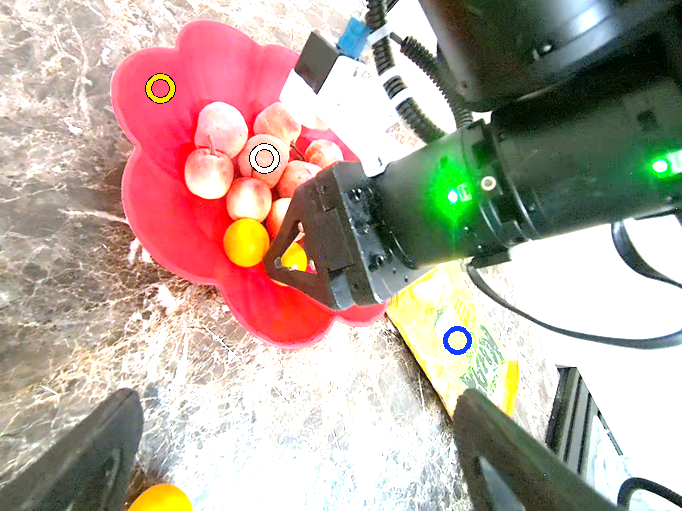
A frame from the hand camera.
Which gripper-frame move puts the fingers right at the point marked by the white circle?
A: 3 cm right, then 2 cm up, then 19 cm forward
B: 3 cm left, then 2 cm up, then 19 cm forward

B: 3 cm left, then 2 cm up, then 19 cm forward

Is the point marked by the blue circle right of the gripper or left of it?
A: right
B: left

A: right

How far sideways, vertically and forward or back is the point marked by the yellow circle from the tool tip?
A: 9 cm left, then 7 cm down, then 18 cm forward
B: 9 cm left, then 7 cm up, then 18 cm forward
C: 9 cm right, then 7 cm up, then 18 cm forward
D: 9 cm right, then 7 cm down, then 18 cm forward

B: 9 cm left, then 7 cm up, then 18 cm forward

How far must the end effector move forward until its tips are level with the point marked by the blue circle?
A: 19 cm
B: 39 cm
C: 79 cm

A: 19 cm

